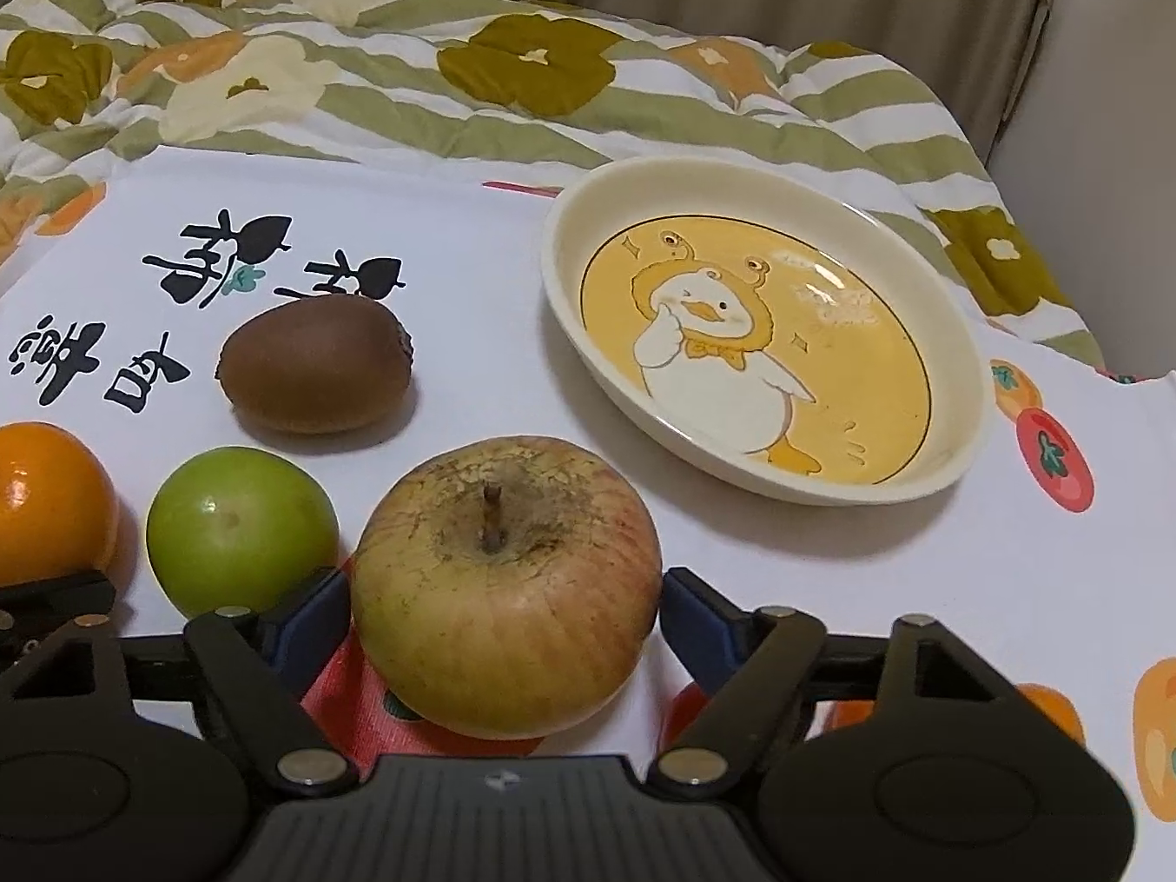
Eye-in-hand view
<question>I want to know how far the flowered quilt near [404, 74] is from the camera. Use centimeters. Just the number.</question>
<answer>78</answer>
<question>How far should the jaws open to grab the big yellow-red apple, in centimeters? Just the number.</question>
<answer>6</answer>
